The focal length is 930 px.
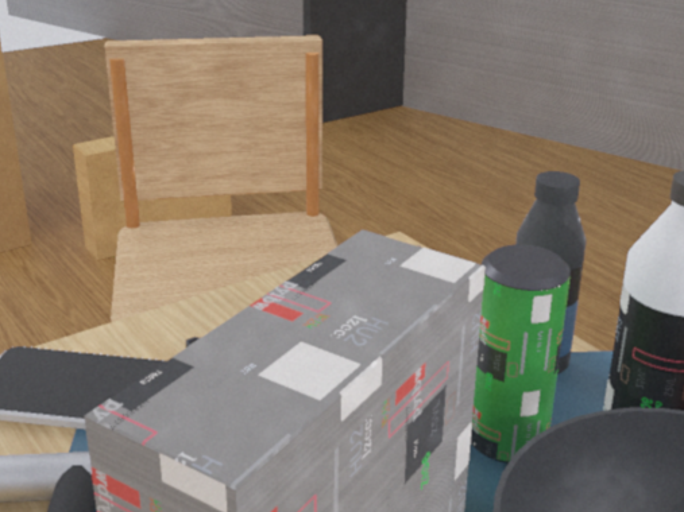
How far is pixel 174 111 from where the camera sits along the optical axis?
73.82 inches

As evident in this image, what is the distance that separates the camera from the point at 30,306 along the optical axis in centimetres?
257.6

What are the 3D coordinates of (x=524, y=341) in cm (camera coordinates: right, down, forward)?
(10.8, 5.1, 54.7)

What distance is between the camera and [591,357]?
70.1 cm

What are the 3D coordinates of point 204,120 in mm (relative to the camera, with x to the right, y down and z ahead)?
(-278, -275, 1895)

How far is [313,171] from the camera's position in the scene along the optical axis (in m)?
1.97

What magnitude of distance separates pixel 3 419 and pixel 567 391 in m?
0.39

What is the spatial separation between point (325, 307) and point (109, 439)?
0.10 m

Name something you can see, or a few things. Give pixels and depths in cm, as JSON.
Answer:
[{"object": "bottle", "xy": [675, 303], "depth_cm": 54.3}, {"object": "can", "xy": [517, 348], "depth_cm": 55.0}, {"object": "box", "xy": [300, 453], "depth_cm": 29.6}]

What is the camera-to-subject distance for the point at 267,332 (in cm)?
34.2

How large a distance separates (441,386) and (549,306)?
0.579 feet

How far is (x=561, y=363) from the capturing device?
67.9 centimetres

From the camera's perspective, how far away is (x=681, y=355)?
557 mm

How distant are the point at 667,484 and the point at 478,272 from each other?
8.52 inches

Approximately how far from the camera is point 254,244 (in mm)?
1904
